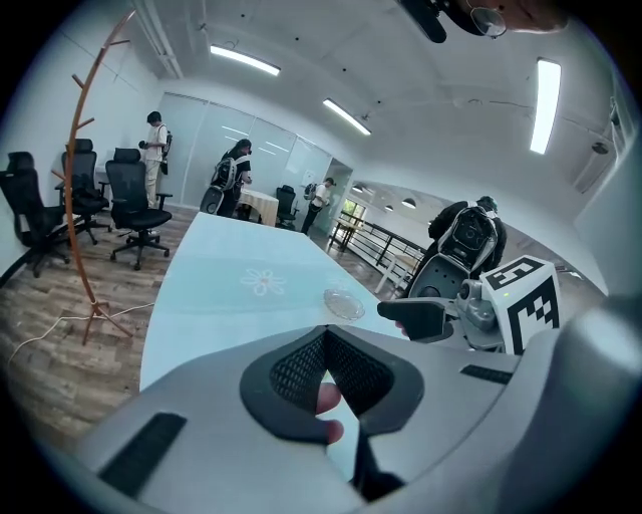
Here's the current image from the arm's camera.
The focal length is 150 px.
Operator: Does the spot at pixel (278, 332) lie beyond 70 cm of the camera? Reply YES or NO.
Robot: NO
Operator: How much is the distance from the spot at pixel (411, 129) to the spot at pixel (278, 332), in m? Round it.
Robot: I get 4.73 m.
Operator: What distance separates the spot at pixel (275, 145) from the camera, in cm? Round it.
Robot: 300 cm or so.
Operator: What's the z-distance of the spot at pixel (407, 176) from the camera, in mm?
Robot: It's 3189 mm away.
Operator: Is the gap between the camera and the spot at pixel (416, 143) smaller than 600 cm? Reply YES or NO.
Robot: YES
